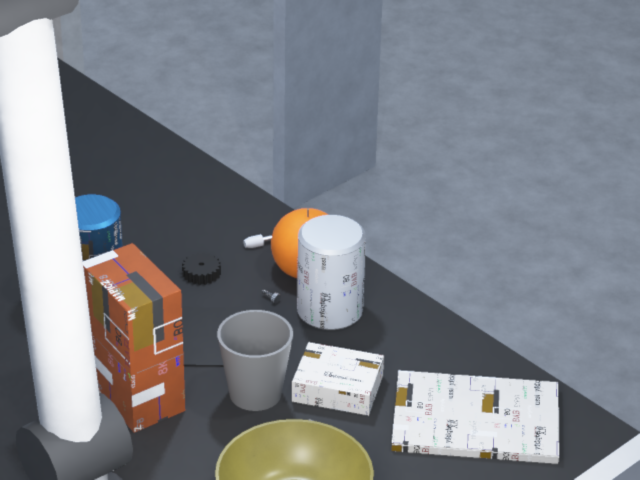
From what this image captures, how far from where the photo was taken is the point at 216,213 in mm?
2231

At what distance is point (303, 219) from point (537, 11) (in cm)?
262.8

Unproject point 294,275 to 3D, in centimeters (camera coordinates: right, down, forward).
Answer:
(-2.9, 4.0, 210.3)

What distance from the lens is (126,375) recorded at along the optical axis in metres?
1.88

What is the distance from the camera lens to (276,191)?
3861 millimetres

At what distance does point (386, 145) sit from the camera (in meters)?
4.10

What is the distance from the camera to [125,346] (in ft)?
6.07

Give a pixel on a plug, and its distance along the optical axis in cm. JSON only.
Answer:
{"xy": [256, 241], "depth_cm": 216.8}

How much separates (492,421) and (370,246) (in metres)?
1.88

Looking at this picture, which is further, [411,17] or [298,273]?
[411,17]

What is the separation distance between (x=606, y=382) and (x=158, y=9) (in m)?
1.68

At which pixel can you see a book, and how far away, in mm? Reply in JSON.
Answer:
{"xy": [476, 417], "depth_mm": 1925}

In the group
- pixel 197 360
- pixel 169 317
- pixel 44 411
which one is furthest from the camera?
pixel 197 360

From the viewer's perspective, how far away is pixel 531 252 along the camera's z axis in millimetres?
3781

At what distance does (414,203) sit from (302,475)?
6.869ft

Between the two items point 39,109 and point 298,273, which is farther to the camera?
point 298,273

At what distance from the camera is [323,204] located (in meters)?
3.91

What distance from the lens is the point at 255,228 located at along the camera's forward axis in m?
2.21

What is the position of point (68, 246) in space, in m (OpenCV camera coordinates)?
(-0.218, 0.006, 1.603)
